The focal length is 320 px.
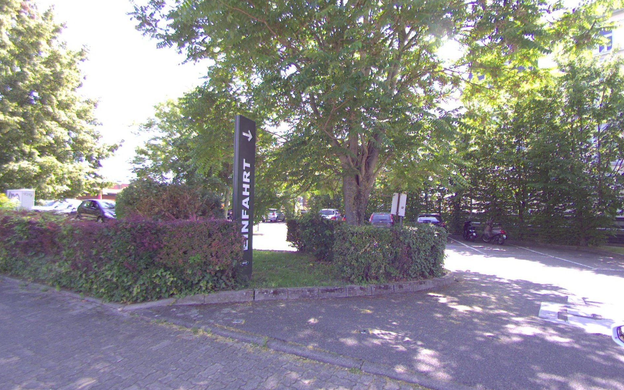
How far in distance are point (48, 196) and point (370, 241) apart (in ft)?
41.1

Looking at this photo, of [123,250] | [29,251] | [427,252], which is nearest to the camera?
[123,250]

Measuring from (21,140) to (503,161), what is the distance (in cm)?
2169

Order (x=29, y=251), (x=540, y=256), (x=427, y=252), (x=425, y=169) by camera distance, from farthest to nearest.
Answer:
(x=540, y=256), (x=425, y=169), (x=427, y=252), (x=29, y=251)

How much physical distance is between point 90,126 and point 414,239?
1588 centimetres

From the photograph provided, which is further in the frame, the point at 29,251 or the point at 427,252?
the point at 427,252

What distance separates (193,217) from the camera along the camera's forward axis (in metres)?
4.88

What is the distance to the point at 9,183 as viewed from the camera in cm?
1117

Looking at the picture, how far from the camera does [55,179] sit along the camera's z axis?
1221 centimetres

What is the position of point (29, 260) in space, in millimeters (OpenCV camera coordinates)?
(-4615, 1033, 5291)

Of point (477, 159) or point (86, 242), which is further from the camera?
point (477, 159)

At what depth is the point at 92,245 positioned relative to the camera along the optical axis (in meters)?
4.52

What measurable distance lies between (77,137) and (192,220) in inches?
528

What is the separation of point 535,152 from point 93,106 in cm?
2283

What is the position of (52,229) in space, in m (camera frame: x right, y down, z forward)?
(-4.09, 0.53, 5.10)

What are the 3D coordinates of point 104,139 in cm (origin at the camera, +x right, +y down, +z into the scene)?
(-1059, -271, 1655)

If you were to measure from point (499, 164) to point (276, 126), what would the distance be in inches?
508

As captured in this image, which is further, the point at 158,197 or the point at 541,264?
the point at 541,264

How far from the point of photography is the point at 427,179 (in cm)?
874

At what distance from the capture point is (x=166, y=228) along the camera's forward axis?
447cm

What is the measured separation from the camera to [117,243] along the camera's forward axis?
4.35 m

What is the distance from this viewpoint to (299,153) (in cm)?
647

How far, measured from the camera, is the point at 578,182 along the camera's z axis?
13392 mm
